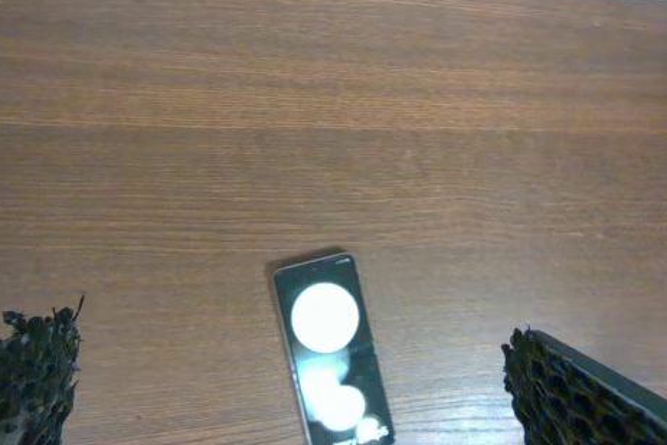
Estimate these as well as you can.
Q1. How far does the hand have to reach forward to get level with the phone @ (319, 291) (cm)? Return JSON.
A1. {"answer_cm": 24}

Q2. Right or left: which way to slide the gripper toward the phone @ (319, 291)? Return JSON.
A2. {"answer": "right"}

